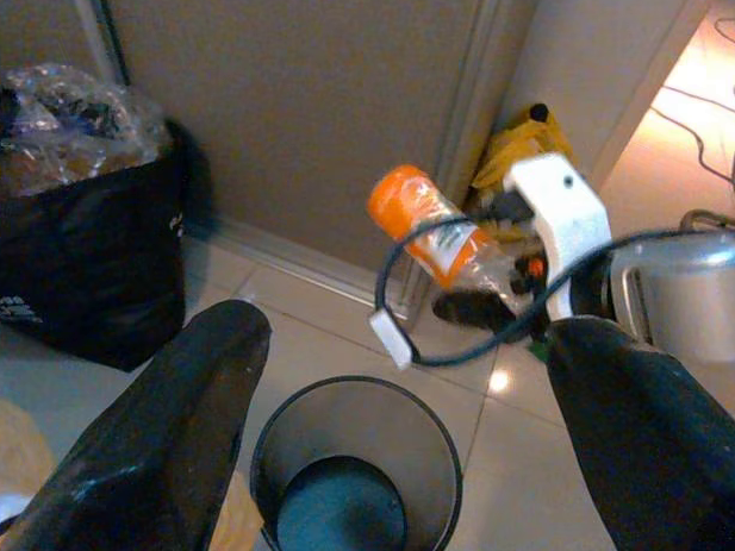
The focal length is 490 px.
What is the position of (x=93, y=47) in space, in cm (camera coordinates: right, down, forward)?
(-45.4, -37.9, 79.8)

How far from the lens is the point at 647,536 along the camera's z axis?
0.235 ft

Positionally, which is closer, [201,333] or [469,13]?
[201,333]

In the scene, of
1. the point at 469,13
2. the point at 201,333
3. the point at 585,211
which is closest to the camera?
the point at 201,333

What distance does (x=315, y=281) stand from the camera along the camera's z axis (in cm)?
99.6

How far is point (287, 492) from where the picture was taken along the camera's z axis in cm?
73.3

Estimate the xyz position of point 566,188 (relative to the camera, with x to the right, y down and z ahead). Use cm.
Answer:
(11.0, -4.8, 26.9)

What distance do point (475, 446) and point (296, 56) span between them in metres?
0.70

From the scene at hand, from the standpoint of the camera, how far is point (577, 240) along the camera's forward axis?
262 millimetres

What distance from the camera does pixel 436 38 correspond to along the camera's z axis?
64.0 centimetres

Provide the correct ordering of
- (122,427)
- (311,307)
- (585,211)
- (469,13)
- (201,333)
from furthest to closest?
(311,307) > (469,13) > (585,211) > (201,333) > (122,427)

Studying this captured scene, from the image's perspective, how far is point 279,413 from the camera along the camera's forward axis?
0.62 m

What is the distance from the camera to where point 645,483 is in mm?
70

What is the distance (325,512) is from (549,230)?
623 mm

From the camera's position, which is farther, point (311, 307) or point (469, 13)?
point (311, 307)

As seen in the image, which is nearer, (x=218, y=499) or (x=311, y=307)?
(x=218, y=499)

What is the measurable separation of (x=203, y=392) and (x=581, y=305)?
23.5 centimetres

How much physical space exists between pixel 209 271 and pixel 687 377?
97.4 cm

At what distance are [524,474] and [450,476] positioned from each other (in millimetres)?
304

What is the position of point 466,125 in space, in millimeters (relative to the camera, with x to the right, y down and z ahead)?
(145, -221, 713)

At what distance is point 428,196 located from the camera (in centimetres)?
33.4

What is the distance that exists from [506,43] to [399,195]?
1.468 ft

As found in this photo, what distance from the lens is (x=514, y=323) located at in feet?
0.93
